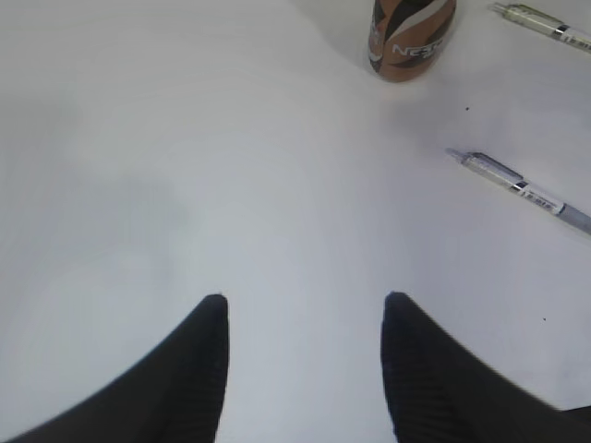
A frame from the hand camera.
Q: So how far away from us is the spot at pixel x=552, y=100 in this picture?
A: The camera sees the spot at pixel x=552, y=100 at a depth of 14.9 in.
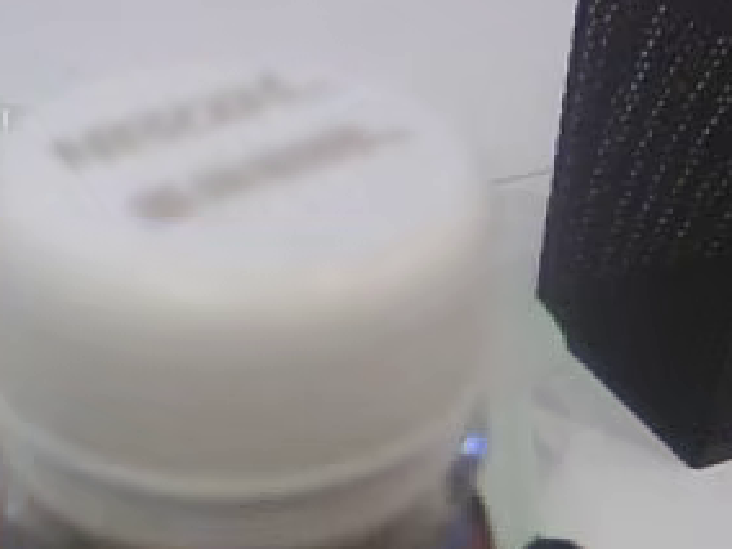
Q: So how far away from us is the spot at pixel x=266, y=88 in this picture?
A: The camera sees the spot at pixel x=266, y=88 at a depth of 3.1 in.
